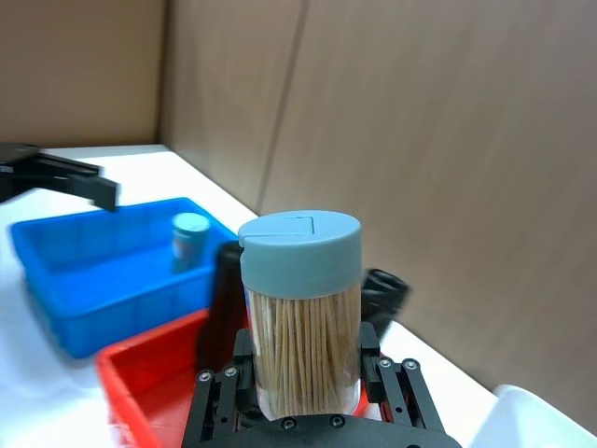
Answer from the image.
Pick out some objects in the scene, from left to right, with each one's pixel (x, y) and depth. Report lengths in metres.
black plastic object: [23, 168], 0.222 m
blue plastic bin: [98, 279], 0.479 m
red plastic bin: [147, 378], 0.358 m
small jar: [190, 231], 0.484 m
black plastic object: [212, 427], 0.108 m
black plastic object: [215, 339], 0.358 m
small jar: [301, 271], 0.103 m
black plastic object: [383, 295], 0.337 m
white plastic bin: [520, 418], 0.342 m

